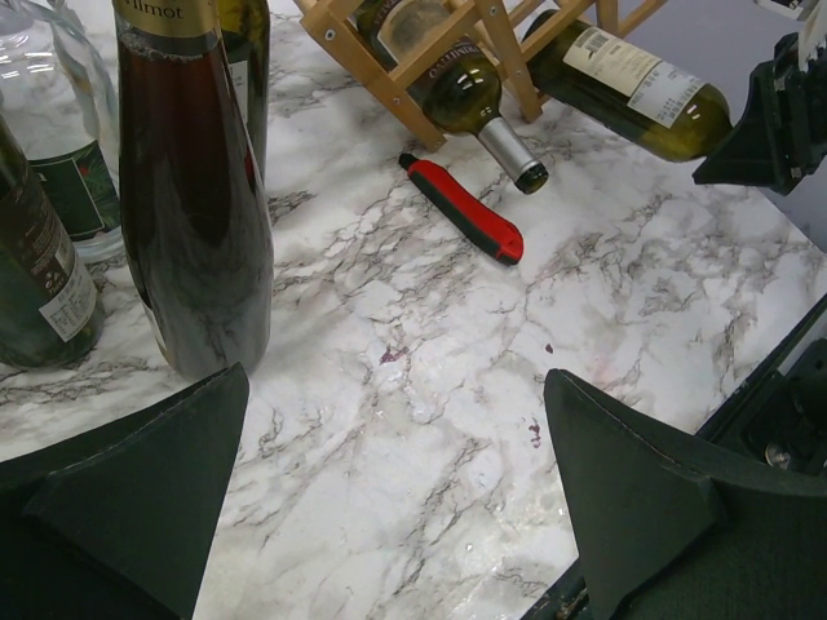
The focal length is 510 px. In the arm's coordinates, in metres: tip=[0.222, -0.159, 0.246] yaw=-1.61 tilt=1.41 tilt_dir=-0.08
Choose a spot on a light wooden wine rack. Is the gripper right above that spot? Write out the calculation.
Light wooden wine rack: pixel (483, 20)
Where the gripper would land: (318, 510)
Gap right in the image ≈ 0.083 m
Gap up in the image ≈ 0.357 m
Image right, in the arm's axes = (cos(yaw), sin(yaw)) = (cos(-1.61), sin(-1.61)) = (-0.039, -0.999)
Image up, in the arm's axes = (-sin(yaw), cos(yaw)) = (0.999, -0.039)
Move = gap right × image right + gap up × image up = 0.083 × (-0.039, -0.999) + 0.357 × (0.999, -0.039) = (0.353, -0.097) m
New position = tip + move = (0.222, -0.159) + (0.353, -0.097) = (0.575, -0.256) m
Length of the move = √(0.353² + (-0.097)²) = 0.366 m
Lined up (within 0.02 m)? 0.366 ≥ 0.02, so no
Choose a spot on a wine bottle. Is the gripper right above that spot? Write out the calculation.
Wine bottle: pixel (197, 225)
Where the gripper would land: (318, 510)
Gap right in the image ≈ -0.078 m
Gap up in the image ≈ 0.086 m
Image right, in the arm's axes = (cos(yaw), sin(yaw)) = (cos(-1.61), sin(-1.61)) = (-0.039, -0.999)
Image up, in the arm's axes = (-sin(yaw), cos(yaw)) = (0.999, -0.039)
Move = gap right × image right + gap up × image up = -0.078 × (-0.039, -0.999) + 0.086 × (0.999, -0.039) = (0.089, 0.075) m
New position = tip + move = (0.222, -0.159) + (0.089, 0.075) = (0.311, -0.084) m
Length of the move = √(0.089² + 0.075²) = 0.116 m
Lined up (within 0.02 m)? 0.116 ≥ 0.02, so no
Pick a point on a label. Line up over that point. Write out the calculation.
Label: pixel (75, 180)
Where the gripper would land: (318, 510)
Gap right in the image ≈ -0.175 m
Gap up in the image ≈ 0.167 m
Image right, in the arm's axes = (cos(yaw), sin(yaw)) = (cos(-1.61), sin(-1.61)) = (-0.039, -0.999)
Image up, in the arm's axes = (-sin(yaw), cos(yaw)) = (0.999, -0.039)
Move = gap right × image right + gap up × image up = -0.175 × (-0.039, -0.999) + 0.167 × (0.999, -0.039) = (0.174, 0.168) m
New position = tip + move = (0.222, -0.159) + (0.174, 0.168) = (0.396, 0.009) m
Length of the move = √(0.174² + 0.168²) = 0.242 m
Lined up already (within 0.02 m)? 0.242 ≥ 0.02, so no
